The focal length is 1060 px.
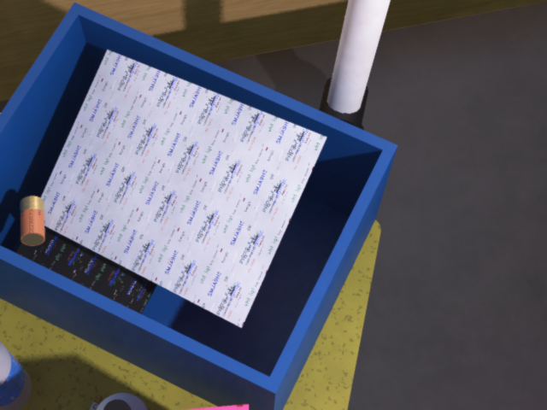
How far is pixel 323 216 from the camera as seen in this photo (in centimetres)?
133.6

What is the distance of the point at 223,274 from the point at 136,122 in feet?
0.677

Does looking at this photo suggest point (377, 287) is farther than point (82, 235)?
Yes

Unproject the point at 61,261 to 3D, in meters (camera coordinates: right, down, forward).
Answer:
(-0.241, 0.065, 1.202)

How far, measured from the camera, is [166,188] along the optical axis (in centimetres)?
112.8

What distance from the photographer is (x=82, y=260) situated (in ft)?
3.918

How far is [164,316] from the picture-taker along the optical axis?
1283 mm

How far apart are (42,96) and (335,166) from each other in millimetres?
343

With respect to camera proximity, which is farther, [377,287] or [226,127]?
[377,287]

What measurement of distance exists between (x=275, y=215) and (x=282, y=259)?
0.252 meters

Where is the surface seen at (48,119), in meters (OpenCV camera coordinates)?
(-0.264, -0.101, 1.238)

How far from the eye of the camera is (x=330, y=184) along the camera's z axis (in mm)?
1276

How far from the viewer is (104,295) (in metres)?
1.170

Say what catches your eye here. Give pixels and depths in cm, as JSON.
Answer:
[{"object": "battery", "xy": [32, 220], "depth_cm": 115.3}]

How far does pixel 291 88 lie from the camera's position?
1.410 metres

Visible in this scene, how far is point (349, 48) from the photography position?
43.94 inches

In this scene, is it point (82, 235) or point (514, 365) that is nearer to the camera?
point (82, 235)

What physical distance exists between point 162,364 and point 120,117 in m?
0.278
